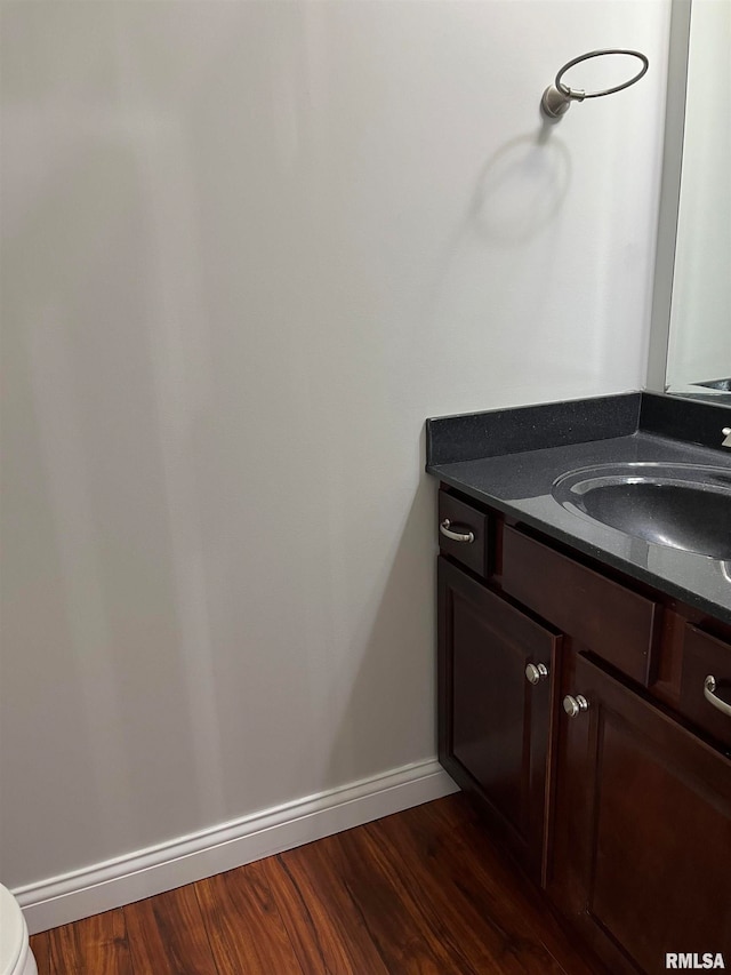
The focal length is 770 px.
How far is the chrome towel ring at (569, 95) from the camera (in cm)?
154.4
